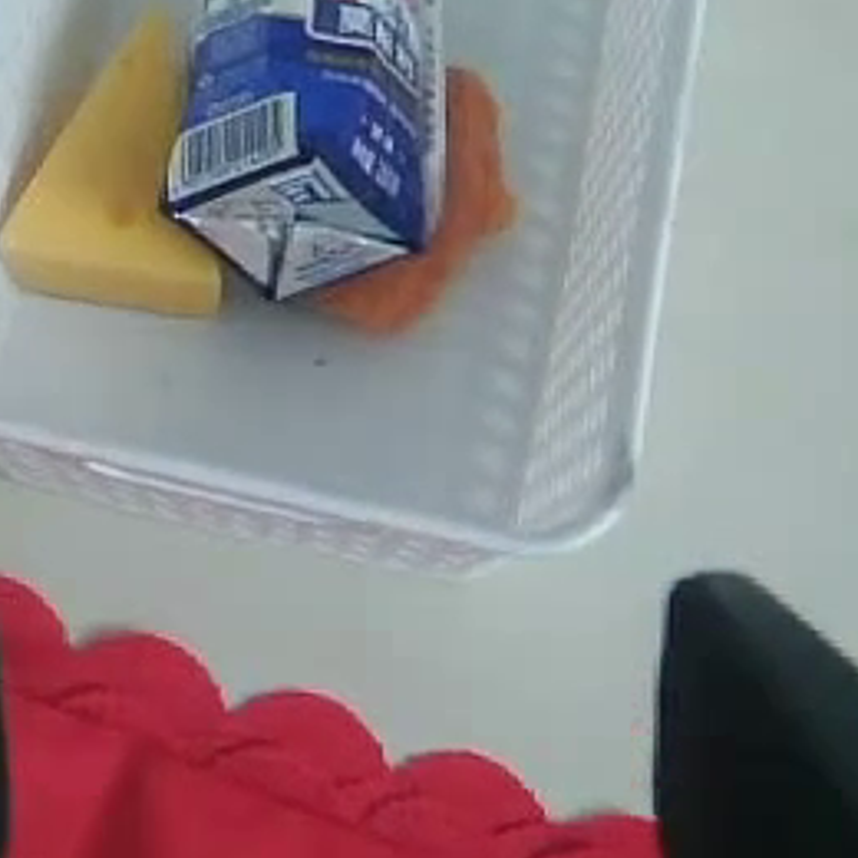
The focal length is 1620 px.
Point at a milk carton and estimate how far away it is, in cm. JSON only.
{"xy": [308, 67], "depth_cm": 34.3}
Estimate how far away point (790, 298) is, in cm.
40.0
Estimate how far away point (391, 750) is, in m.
0.359
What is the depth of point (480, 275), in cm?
39.5
